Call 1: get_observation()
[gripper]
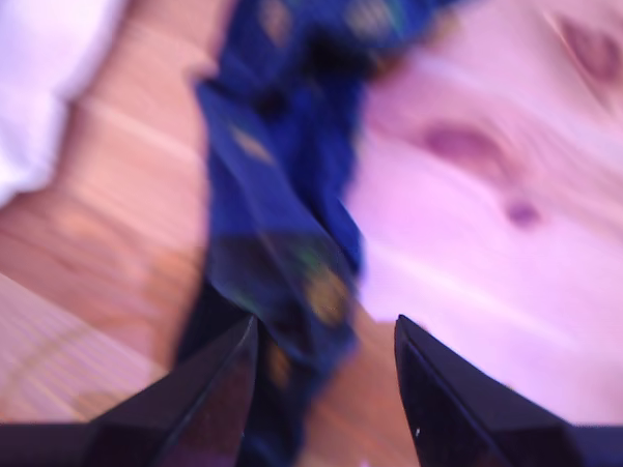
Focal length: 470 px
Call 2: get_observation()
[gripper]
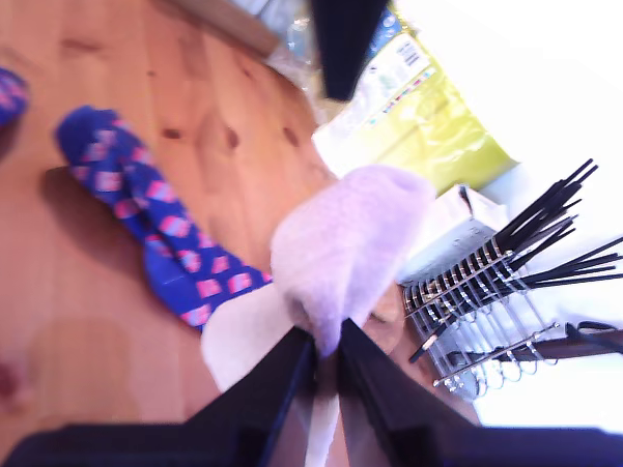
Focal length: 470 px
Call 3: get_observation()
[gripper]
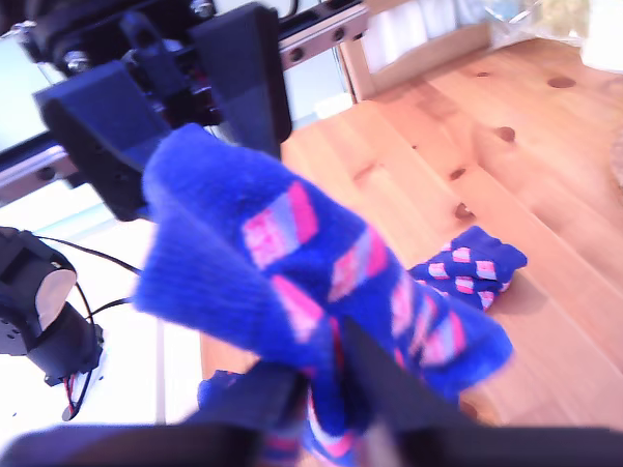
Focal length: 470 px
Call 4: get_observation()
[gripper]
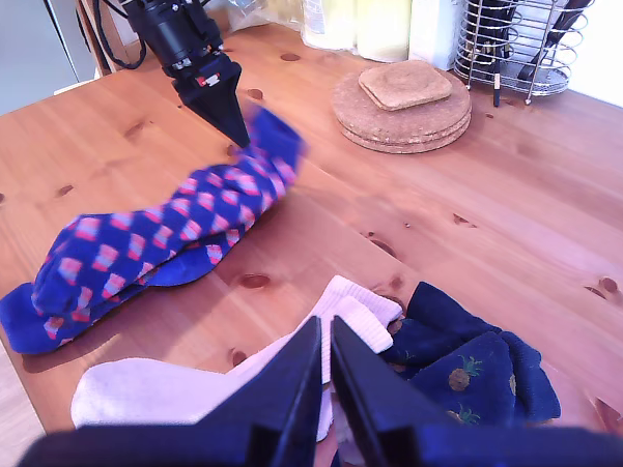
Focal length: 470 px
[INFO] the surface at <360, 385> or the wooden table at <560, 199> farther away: wooden table at <560, 199>
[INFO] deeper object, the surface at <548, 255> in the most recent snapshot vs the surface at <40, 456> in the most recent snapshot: surface at <548, 255> in the most recent snapshot
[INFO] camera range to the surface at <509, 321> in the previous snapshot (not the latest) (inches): 15.7
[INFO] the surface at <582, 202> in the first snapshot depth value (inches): 8.3
